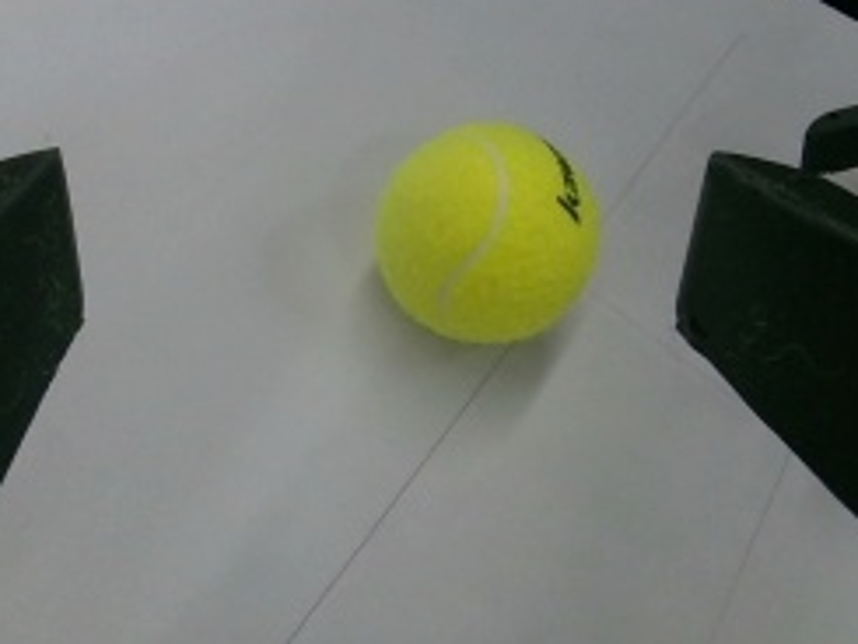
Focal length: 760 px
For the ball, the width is 6.2 cm.
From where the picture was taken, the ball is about 20.3 cm away.
